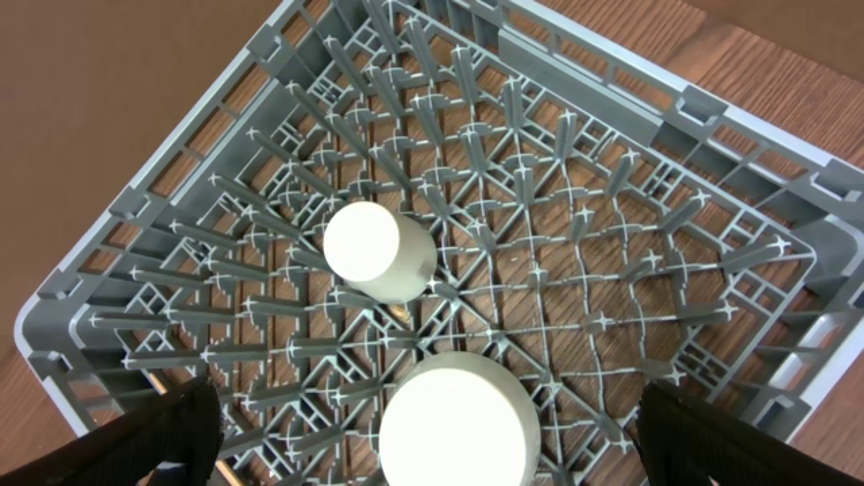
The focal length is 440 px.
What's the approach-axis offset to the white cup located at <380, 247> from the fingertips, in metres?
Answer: Something like 0.202 m.
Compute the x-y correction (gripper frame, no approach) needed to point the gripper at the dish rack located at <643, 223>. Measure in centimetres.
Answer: Move the gripper 18.0 cm right and 6.8 cm down.
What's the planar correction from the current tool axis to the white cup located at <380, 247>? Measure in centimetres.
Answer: You'd move 3.4 cm left and 5.9 cm down.
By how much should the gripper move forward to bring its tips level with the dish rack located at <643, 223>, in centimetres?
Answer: 27.2 cm ahead.
